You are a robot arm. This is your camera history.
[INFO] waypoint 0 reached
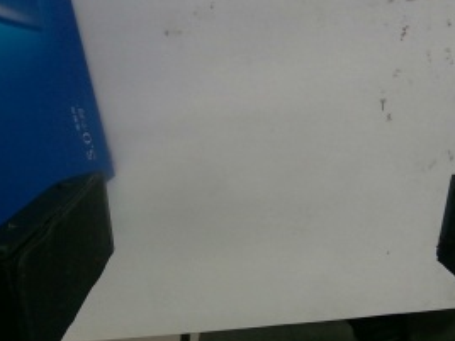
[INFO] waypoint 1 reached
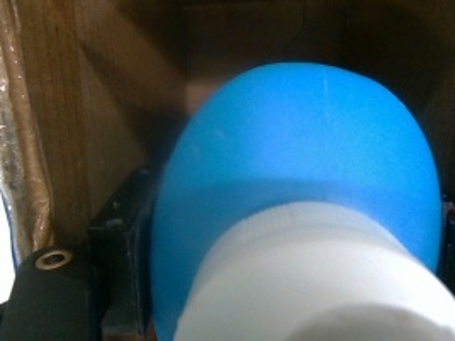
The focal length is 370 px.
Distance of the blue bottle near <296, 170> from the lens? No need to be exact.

7 cm from the camera.

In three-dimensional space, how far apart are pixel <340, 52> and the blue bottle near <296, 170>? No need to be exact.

Close to 16 cm.

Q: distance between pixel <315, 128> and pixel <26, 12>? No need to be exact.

approx 6 cm

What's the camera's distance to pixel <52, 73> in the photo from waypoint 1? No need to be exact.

That's 7 cm.

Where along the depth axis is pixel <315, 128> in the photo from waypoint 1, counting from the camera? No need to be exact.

7 cm.

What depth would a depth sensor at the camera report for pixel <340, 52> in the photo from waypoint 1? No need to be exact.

It's roughly 21 cm from the lens.

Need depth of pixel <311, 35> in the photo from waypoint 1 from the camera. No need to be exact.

21 cm.

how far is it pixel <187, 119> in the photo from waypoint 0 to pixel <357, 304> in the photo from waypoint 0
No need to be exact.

approx 19 cm

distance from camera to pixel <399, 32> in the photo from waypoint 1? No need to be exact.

Approximately 12 cm.

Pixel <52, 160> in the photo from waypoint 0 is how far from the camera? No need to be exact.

Around 18 cm.

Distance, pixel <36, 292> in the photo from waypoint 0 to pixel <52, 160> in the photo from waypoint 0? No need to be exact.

Close to 13 cm.

